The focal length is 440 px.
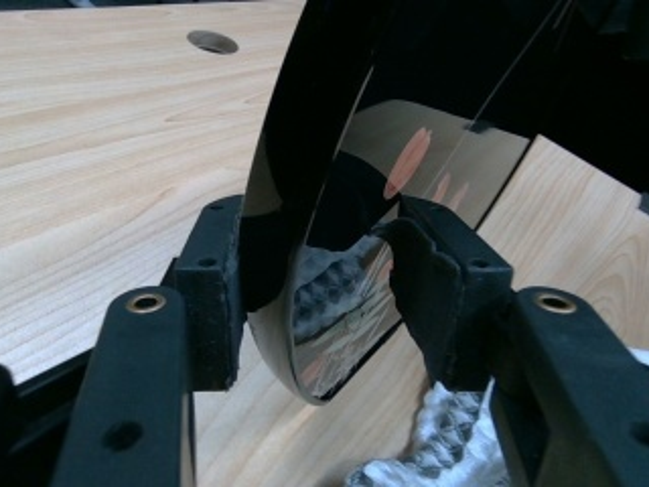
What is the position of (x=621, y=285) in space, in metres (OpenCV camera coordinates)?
(0.220, 0.031, 0.342)

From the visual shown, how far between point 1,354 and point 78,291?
1.55 inches

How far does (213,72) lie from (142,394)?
371 millimetres

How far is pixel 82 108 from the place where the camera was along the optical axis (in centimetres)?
28.3

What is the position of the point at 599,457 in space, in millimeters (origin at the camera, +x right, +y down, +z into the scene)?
(29, 23, 49)

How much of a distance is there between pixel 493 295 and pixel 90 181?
0.232 meters

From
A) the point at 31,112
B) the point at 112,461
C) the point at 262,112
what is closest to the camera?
the point at 112,461

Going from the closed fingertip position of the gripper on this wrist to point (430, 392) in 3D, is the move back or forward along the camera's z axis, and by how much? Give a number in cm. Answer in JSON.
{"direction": "forward", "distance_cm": 10.0}

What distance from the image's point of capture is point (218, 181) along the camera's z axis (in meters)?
0.276

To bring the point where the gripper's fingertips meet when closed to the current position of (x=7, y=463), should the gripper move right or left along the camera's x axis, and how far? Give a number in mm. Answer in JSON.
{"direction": "left", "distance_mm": 36}

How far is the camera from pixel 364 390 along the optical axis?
8.09 inches

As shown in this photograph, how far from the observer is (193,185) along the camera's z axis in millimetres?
265

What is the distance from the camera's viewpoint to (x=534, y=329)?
0.067m

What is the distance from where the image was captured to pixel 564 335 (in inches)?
2.60

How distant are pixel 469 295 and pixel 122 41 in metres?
0.390

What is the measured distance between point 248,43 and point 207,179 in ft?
0.765

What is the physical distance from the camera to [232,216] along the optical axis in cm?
9.6

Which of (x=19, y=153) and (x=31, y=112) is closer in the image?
(x=19, y=153)

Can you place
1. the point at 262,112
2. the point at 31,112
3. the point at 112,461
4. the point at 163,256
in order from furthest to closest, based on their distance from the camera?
the point at 262,112, the point at 31,112, the point at 163,256, the point at 112,461

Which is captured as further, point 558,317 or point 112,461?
point 558,317

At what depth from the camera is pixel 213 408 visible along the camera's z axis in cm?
17.6

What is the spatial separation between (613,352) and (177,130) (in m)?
0.291

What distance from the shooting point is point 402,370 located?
0.221 metres

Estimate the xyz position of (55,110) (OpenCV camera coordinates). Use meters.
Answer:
(-0.175, -0.087, 0.273)

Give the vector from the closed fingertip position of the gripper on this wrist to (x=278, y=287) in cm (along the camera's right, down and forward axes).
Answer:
(-0.5, 1.3, -2.3)

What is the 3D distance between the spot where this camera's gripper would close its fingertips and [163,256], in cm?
13.8

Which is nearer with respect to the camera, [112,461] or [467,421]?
[112,461]
